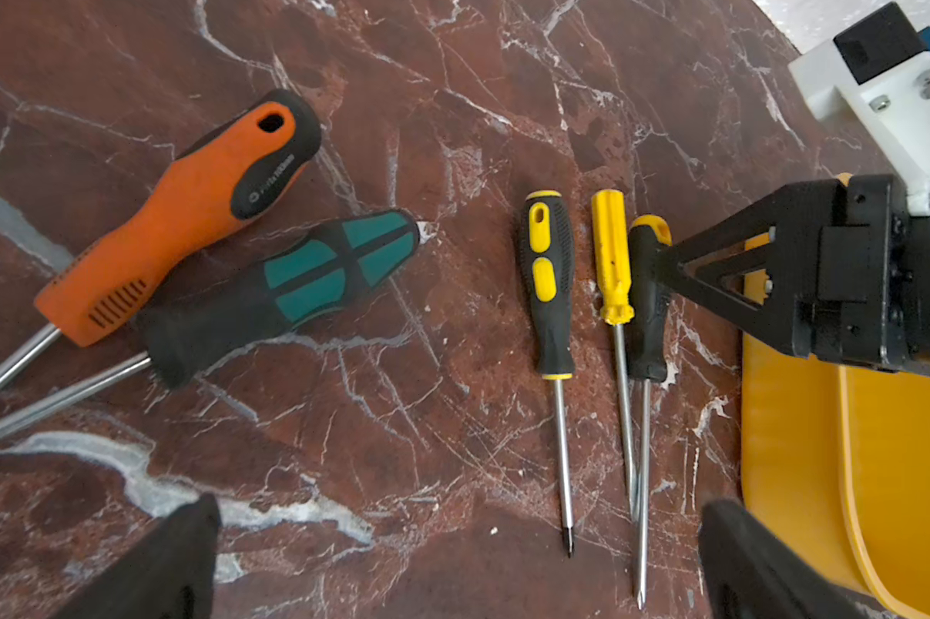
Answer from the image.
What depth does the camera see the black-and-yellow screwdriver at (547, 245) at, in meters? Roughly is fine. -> 0.24m.
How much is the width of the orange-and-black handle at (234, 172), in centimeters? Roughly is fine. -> 2cm.
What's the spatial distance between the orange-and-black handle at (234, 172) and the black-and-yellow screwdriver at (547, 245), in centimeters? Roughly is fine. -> 14cm.
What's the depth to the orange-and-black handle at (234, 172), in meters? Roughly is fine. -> 0.16m.
